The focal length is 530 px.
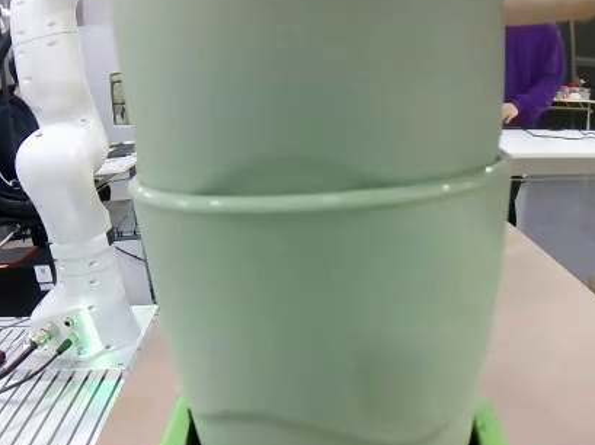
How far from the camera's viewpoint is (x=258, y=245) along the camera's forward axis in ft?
0.233

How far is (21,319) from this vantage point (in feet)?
3.247

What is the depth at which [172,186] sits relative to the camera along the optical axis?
0.077 metres

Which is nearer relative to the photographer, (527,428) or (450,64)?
(450,64)

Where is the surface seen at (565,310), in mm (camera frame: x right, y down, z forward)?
(343, 109, 600)

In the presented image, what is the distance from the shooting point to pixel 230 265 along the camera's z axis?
7.5 cm

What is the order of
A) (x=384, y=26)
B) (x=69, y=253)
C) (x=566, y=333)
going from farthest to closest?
(x=69, y=253) → (x=566, y=333) → (x=384, y=26)

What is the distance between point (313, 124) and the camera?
0.210ft

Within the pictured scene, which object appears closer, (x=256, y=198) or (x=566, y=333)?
(x=256, y=198)

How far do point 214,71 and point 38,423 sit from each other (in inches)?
30.68

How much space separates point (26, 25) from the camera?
0.671 meters

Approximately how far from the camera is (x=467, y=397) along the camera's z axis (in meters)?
0.090

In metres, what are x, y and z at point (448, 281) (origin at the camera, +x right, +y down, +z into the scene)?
(0.023, 0.009, 0.075)

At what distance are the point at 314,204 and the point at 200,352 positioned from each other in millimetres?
35

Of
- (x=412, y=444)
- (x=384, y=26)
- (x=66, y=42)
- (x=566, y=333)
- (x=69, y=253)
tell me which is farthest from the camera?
(x=69, y=253)

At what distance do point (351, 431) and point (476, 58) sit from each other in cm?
6.2

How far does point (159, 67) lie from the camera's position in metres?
0.073

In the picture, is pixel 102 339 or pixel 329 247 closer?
pixel 329 247

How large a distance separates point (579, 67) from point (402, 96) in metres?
7.225

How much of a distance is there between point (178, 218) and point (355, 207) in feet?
0.090

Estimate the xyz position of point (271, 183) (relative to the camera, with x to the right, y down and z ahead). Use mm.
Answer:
(-3, -5, 68)

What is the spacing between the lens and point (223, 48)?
63 millimetres
